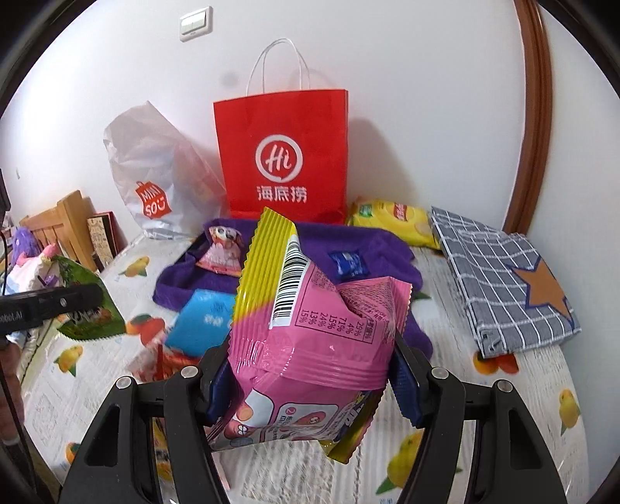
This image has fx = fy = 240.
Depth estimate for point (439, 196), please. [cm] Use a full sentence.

From the viewpoint of this photo, point (439, 196) is 48.6 cm away.

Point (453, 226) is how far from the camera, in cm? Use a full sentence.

Along the camera's viewing axis, point (453, 226) is 39.4 cm out.

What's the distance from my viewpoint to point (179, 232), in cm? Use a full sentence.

From where the picture was taken, point (179, 232) is about 45.9 cm away.

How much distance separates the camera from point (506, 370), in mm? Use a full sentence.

The camera sees point (506, 370) at a depth of 206 mm.

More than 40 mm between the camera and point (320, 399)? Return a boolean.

True

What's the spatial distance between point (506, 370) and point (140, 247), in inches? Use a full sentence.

The Euclidean distance from point (506, 370) to point (140, 247) measures 28.2 in.

